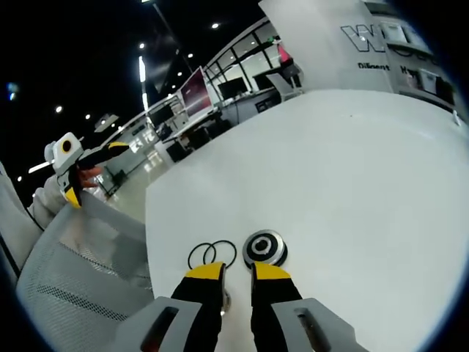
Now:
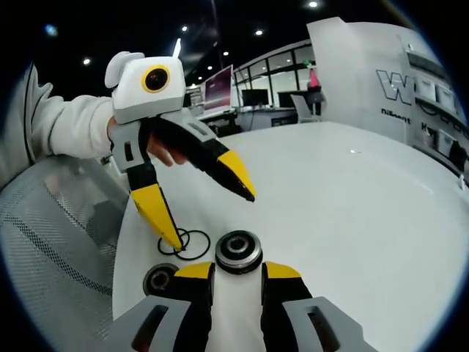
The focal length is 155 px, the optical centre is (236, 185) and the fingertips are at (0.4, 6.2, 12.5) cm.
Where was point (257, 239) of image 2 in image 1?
[278, 235]
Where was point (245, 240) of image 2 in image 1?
[268, 239]
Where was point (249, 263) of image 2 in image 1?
[276, 260]
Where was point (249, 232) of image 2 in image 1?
[269, 230]
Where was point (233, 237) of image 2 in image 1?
[256, 240]
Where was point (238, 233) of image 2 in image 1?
[259, 234]
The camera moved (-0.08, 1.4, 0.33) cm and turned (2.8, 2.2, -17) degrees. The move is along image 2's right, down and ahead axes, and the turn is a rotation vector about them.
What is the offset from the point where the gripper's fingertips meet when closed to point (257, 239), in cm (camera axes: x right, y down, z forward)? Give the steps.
Same point in image 1: (278, 235)
Lens distortion: too large to triangulate
Depth by eye ≈ 13.6 cm
Right of the camera ≈ 1.9 cm
Down from the camera ≈ 5.0 cm
From the fingertips = (right, down, depth) - fingertips = (1.9, 5.0, 13.6) - (0.4, 6.2, 12.5) = (1.5, -1.2, 1.1) cm
Between the fingers? maybe
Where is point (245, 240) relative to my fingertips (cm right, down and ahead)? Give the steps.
Same point in image 1: (268, 239)
Lens distortion: small
With the camera's turn undone = (268, 239) rotated by (-2.8, -2.2, 17) degrees = (244, 254)
Shift in y = 254 - 240 = 14 px
Pixels from centre = 254 - 185 = 69 px
Depth = (focal length * move down - pixels from centre * move ahead) / shift = (155 * 1.4 - 69 * 0.33) / 14 = (217 - 22.77) / 14 = 194.23 / 14 = 13.9 cm
Right of the camera ≈ 0.9 cm
Down from the camera ≈ 5.2 cm
From the fingertips = (right, down, depth) - fingertips = (0.9, 5.2, 13.9) - (0.4, 6.2, 12.5) = (0.5, -1.0, 1.4) cm
Between the fingers? maybe
